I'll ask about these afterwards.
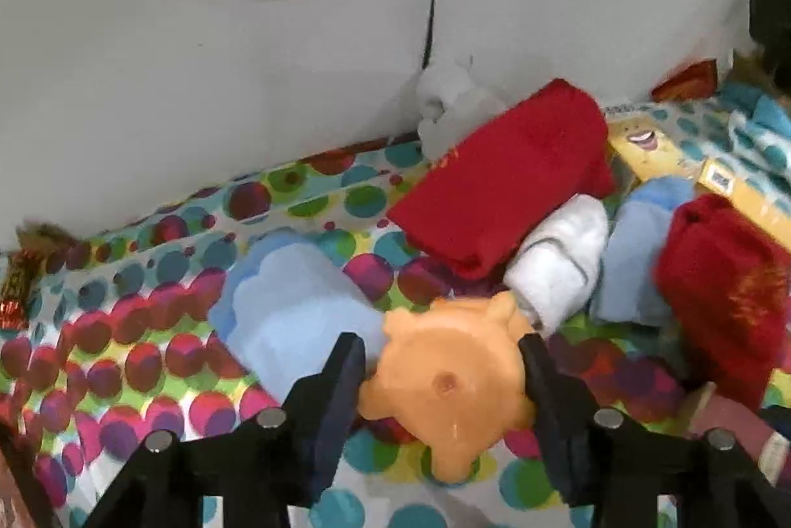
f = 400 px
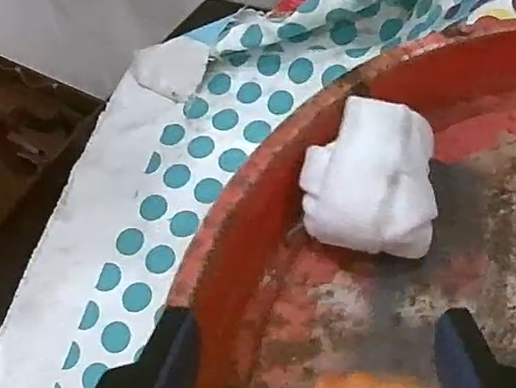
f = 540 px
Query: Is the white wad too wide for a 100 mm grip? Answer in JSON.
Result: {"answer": false}
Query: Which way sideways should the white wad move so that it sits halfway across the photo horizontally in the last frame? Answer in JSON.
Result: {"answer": "left"}
